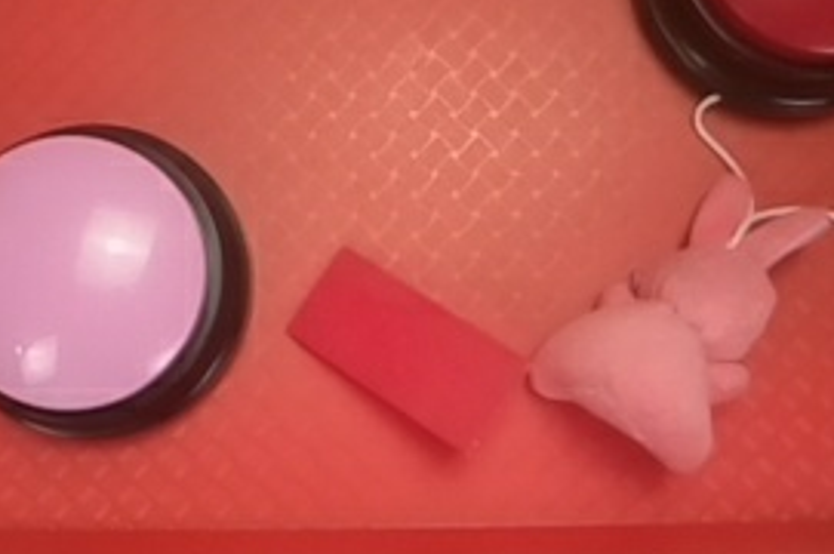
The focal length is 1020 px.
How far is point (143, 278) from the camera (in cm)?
25.4
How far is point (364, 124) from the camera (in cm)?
29.1
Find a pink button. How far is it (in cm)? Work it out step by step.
Location: (72, 241)
Edges: (72, 133), (72, 413)
Size in the image = 413 - 133 = 280 px
Actual size ≈ 7.1 cm
Distance = focal length × actual size / size in the image = 1020 × 7.1 / 280 = 25.9 cm
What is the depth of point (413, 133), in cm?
29.0
